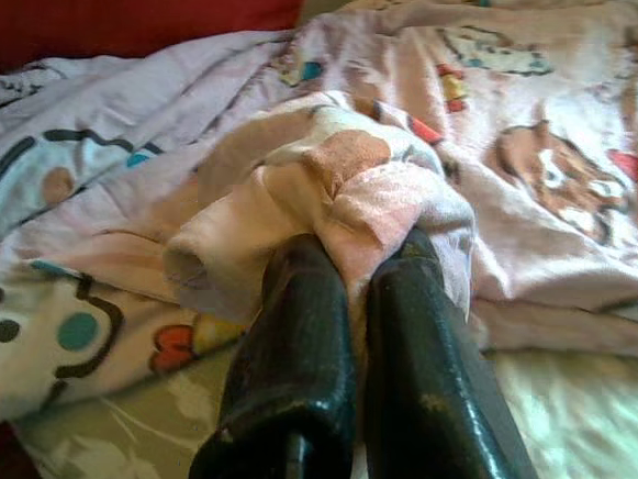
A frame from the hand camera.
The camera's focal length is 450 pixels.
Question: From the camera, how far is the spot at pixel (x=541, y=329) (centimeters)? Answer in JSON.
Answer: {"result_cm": 40.1}

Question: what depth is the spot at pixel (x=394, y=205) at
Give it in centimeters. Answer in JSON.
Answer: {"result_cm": 7.9}

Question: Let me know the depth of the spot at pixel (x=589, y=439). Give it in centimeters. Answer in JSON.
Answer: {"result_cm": 36.1}

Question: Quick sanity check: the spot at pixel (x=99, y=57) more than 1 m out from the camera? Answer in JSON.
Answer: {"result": false}

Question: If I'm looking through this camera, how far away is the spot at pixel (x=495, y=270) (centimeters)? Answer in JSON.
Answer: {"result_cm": 37.6}

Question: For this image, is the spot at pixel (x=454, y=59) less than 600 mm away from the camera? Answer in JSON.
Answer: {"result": false}

